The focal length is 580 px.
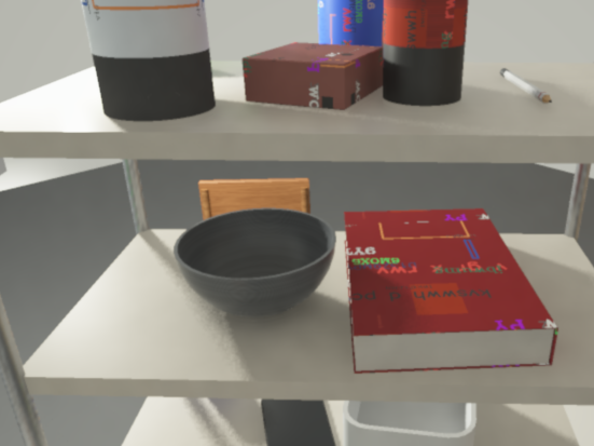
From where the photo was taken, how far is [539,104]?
0.40 meters

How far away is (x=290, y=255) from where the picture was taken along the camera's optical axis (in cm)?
57.9

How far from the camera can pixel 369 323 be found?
437 mm

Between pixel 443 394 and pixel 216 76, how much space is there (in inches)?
13.17

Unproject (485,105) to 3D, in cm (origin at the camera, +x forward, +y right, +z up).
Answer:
(40.6, 13.6, 8.5)

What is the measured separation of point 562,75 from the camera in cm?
50.0

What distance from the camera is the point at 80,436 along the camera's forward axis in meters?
2.27

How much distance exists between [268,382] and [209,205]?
1.89 meters

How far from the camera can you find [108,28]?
1.217ft

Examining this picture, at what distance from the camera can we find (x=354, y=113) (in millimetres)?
394

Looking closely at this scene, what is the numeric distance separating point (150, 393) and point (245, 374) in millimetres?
75

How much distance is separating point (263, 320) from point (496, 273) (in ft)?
0.69

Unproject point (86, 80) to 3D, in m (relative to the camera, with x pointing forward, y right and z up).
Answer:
(0.524, -0.179, 0.122)

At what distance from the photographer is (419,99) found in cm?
40.7

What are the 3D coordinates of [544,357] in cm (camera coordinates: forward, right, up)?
(43.0, 19.3, -10.5)

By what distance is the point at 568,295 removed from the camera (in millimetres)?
518
